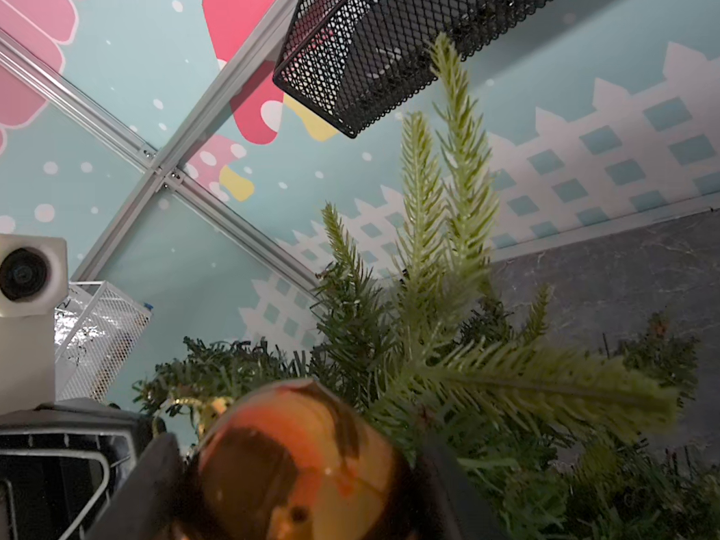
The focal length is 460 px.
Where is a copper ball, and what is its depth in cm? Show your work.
Pixel: (293, 527)
Edge pixels: (179, 506), (413, 504)
Size in pixels = √((413 - 179)² + (506 - 504)²) = 234 px
Real size ≈ 3.9 cm
Distance = focal length × real size / size in pixels = 460 × 3.9 / 234 = 7.7 cm
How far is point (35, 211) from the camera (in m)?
0.740
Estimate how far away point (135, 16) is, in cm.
63.3
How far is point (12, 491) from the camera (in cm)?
15.8
